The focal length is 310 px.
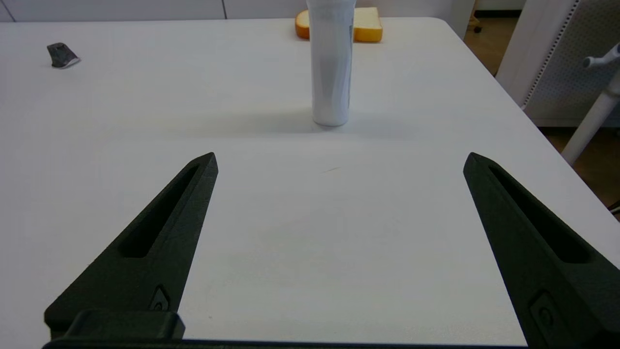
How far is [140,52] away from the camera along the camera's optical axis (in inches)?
21.43

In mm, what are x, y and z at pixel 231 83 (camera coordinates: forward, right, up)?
(465, -118, 138)

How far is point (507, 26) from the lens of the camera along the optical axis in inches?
105.48

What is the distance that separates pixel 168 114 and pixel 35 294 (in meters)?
0.24

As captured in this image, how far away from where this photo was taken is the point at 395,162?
344 mm

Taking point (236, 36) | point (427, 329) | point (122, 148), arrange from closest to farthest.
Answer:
point (427, 329) < point (122, 148) < point (236, 36)

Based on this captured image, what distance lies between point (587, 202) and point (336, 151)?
25.5 cm

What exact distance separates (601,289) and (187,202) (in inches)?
4.48

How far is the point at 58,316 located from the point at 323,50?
296 millimetres

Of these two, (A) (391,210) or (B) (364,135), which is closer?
(A) (391,210)

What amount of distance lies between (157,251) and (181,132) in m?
0.33

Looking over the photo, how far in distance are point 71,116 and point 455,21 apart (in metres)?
0.72

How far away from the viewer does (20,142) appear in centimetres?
37.7

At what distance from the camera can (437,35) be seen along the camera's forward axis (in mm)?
573

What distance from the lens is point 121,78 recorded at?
1.570 feet

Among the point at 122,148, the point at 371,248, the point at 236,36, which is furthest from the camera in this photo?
the point at 236,36

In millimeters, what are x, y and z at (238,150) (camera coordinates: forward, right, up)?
(360, -83, 30)

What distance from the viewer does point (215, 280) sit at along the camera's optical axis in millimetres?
256

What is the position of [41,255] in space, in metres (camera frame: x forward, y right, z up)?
(0.273, -0.236, -0.069)

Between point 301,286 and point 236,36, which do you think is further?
point 236,36

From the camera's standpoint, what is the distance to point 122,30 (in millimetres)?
618

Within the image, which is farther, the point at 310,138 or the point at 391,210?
the point at 310,138

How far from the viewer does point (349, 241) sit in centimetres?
27.8
